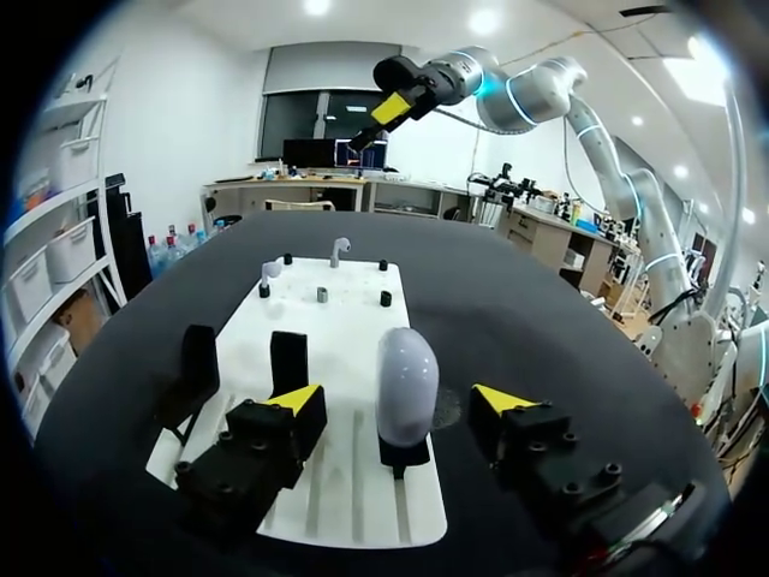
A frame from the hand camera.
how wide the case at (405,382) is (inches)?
0.9
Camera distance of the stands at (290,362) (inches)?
4.9
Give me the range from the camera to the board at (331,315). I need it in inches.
8.5
